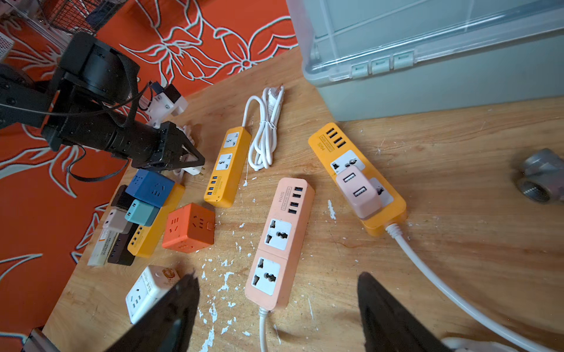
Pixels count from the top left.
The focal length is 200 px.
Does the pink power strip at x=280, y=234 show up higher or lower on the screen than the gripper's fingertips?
higher
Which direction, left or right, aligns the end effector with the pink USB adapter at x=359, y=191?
right
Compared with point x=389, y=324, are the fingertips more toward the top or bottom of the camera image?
top
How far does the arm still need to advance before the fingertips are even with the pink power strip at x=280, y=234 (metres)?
0.140 m
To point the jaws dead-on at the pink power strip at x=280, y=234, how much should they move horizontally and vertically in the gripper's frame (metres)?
0.004 m to the right, 0.101 m down
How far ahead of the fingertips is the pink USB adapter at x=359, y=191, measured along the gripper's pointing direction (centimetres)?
10.2 cm
